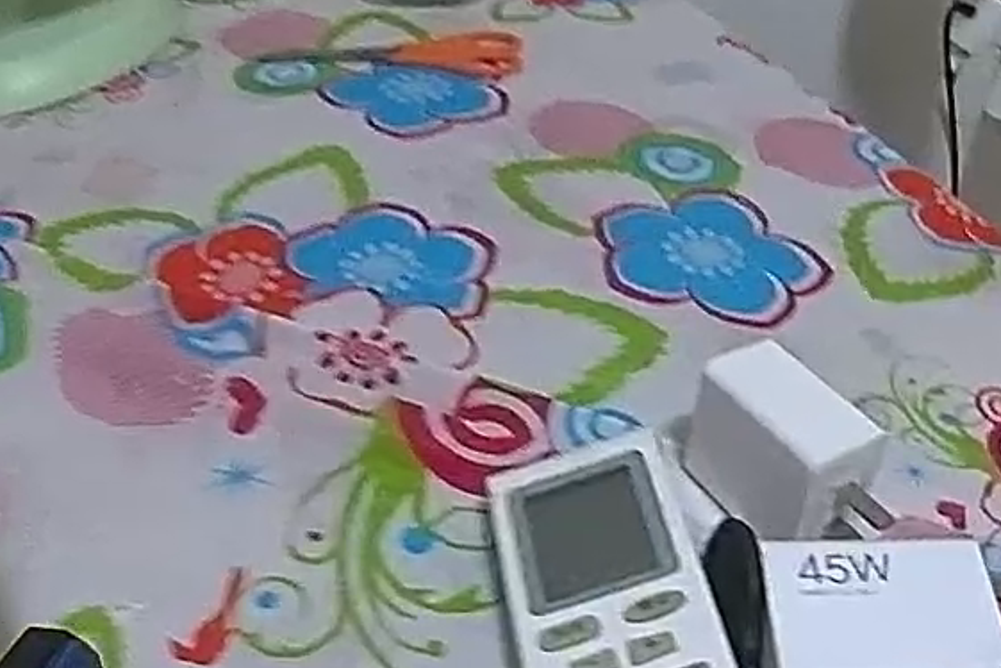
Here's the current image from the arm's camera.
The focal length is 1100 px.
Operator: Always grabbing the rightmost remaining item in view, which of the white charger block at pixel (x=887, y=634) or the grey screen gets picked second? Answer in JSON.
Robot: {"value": "the grey screen"}
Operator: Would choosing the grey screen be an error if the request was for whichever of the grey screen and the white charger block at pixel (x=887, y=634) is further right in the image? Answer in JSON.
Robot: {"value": "yes"}
